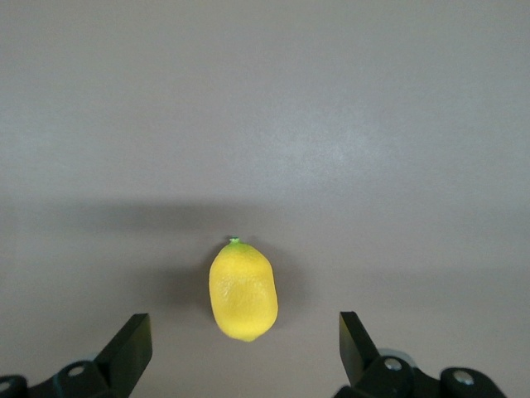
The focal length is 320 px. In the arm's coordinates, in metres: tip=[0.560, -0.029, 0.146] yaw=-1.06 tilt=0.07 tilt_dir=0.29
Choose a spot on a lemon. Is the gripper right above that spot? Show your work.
Lemon: at (243, 290)
Spot straight below the gripper: (251, 267)
Gap right in the picture ≈ -0.007 m
Gap up in the picture ≈ -0.016 m
Picture right, in the arm's axes = (cos(yaw), sin(yaw)) = (cos(-1.06), sin(-1.06)) = (0.489, -0.872)
Picture up, in the arm's axes = (-sin(yaw), cos(yaw)) = (0.872, 0.489)
Move = gap right × picture right + gap up × picture up = -0.007 × (0.489, -0.872) + (-0.016) × (0.872, 0.489) = (-0.017, -0.002) m
Goal = tip + move = (0.560, -0.029) + (-0.017, -0.002) = (0.543, -0.031) m
Length of the move = √((-0.017)² + (-0.002)²) = 0.017 m
Lined up (within 0.02 m)? 0.017 < 0.02, so yes
